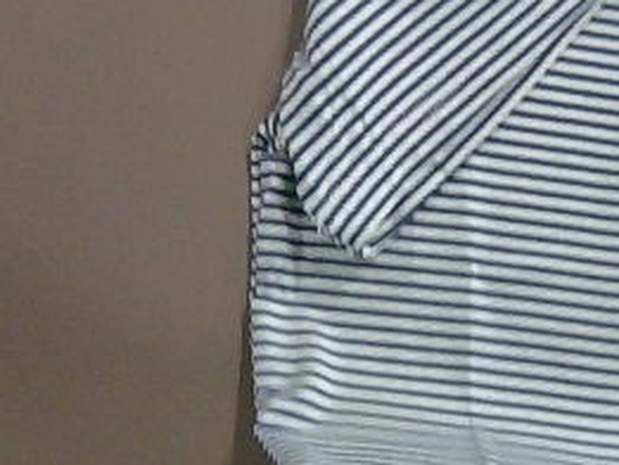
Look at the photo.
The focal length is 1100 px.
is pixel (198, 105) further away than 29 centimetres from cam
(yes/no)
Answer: Yes
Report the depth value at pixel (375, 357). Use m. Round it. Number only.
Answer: 0.43
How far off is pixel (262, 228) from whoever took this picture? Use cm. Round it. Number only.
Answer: 44
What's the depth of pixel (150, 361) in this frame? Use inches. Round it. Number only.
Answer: 17
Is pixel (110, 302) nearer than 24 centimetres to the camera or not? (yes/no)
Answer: No
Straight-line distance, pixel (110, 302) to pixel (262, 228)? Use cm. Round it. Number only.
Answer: 6
